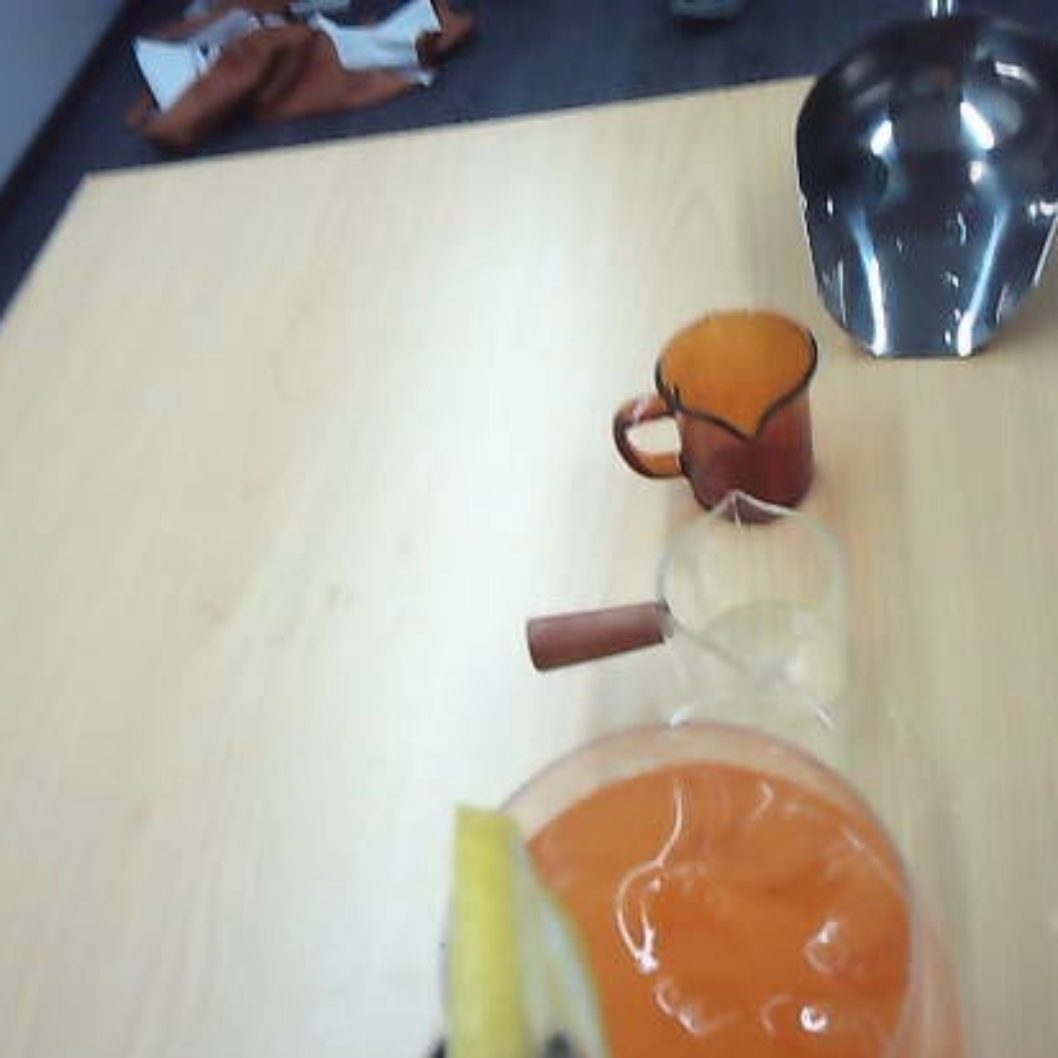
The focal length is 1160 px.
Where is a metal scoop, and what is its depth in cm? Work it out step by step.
Location: (941, 129)
Edges: (797, 137), (1054, 226)
Apparent size = sqrt((1054 - 797)**2 + (226 - 137)**2) = 272 px
Physical size ~ 11.9 cm
Depth = focal length * physical size / apparent size = 1160 * 11.9 / 272 = 50.8 cm
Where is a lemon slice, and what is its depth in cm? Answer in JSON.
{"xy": [498, 1038], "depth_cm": 9.6}
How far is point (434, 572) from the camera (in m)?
0.475
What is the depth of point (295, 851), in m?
0.409
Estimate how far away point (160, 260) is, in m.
0.654
